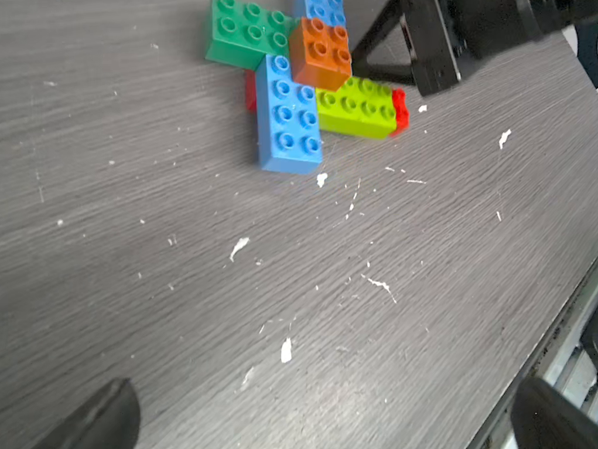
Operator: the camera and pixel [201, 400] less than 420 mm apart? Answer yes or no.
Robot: yes
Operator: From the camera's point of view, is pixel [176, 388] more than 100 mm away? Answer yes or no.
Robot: yes
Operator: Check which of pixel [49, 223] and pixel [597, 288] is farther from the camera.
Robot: pixel [597, 288]
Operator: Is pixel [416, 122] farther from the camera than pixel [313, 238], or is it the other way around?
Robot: pixel [416, 122]
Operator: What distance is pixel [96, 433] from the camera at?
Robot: 87 mm
